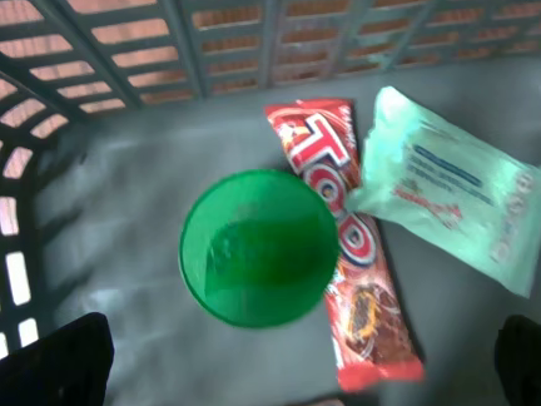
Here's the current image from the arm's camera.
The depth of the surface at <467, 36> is 212 mm.
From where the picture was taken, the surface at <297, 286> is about 163 mm away.
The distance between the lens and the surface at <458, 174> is 232 mm.
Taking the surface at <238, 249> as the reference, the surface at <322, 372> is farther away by 87 mm.
